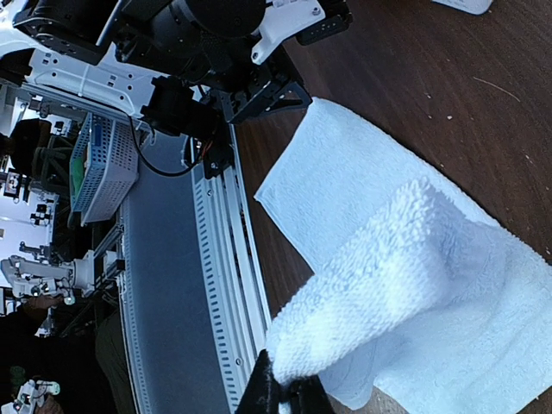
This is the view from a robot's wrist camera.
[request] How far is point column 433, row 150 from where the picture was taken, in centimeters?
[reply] 26.1 cm.
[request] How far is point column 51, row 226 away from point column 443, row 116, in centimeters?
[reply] 320.1 cm.
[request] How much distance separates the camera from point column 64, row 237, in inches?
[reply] 90.6 in.
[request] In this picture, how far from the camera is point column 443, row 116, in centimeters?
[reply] 25.6 cm.
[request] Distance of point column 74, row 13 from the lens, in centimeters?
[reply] 12.6 cm.
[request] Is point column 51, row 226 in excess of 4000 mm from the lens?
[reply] No.
